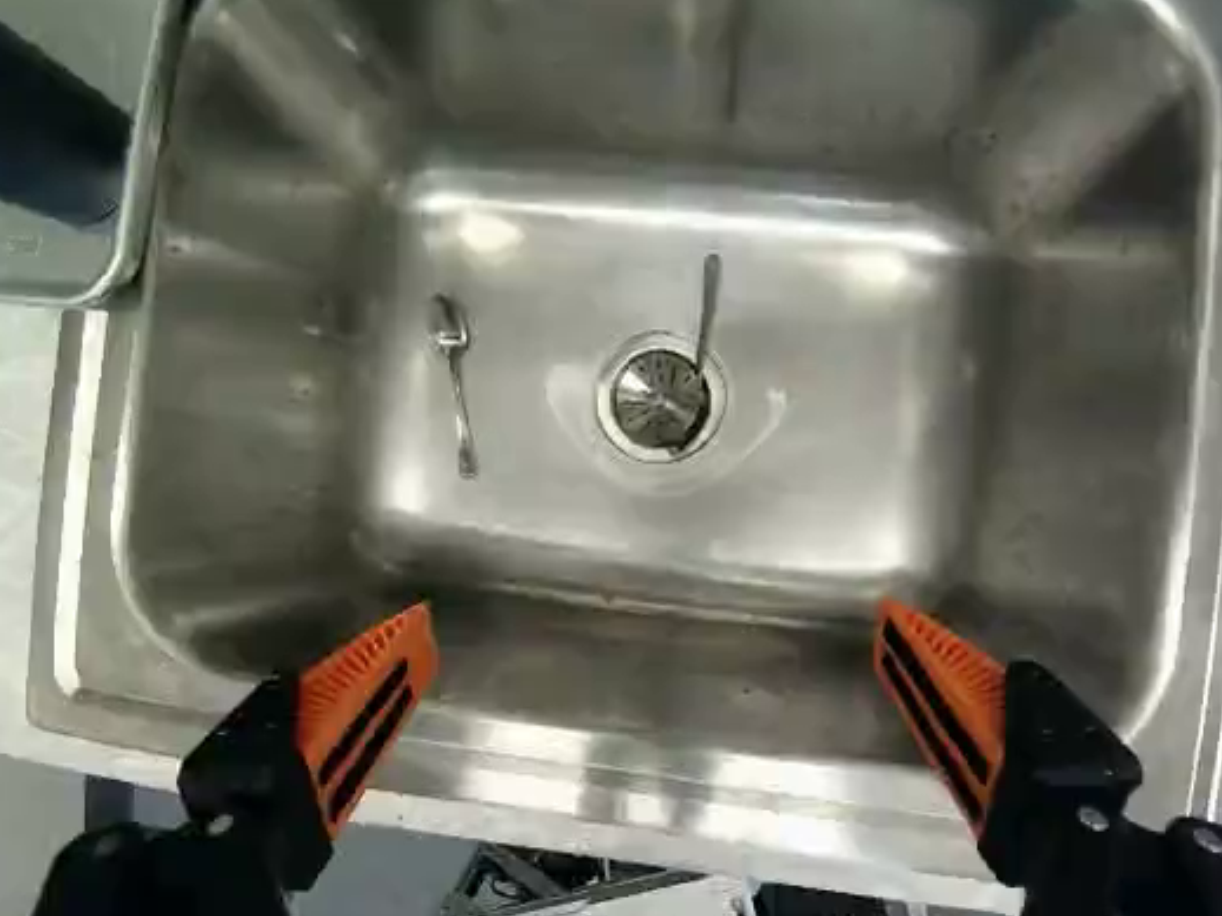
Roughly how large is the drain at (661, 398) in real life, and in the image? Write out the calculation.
Real size ≈ 10.8 cm
Opposite edges: (661, 333), (661, 460)
Apparent size = 460 - 333 = 127 px
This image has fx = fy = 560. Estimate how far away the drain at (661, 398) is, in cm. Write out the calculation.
Distance from the camera = focal length · real size / apparent size = 560 · 10.8 / 127 = 47.6 cm
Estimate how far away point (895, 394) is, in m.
0.464
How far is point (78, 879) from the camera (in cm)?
9.3
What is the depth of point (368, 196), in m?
0.443
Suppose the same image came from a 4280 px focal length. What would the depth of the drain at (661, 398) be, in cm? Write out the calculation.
Distance from the camera = focal length · real size / apparent size = 4280 · 10.8 / 127 = 364.0 cm
